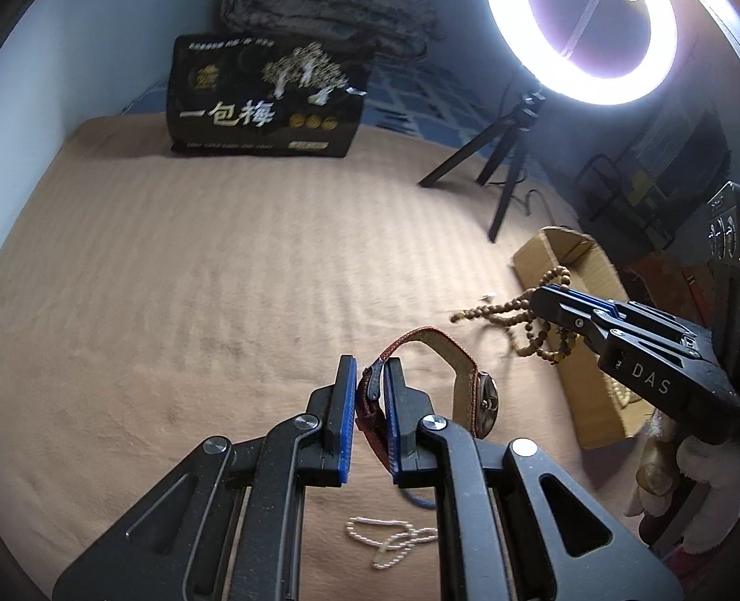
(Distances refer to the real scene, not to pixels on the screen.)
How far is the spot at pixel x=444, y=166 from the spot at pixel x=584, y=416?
As the crow flies, the spot at pixel x=444, y=166 to the spot at pixel x=584, y=416 is 341 mm.

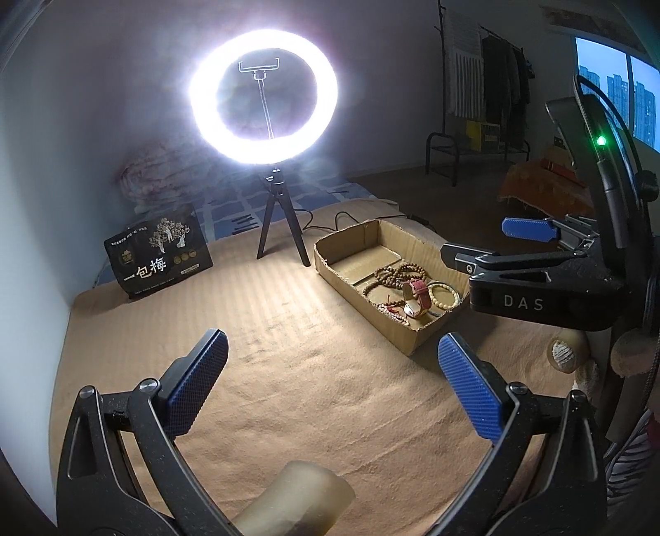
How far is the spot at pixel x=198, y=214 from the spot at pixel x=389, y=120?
As the crow flies, the spot at pixel x=198, y=214 to the spot at pixel x=389, y=120 is 1584 mm.

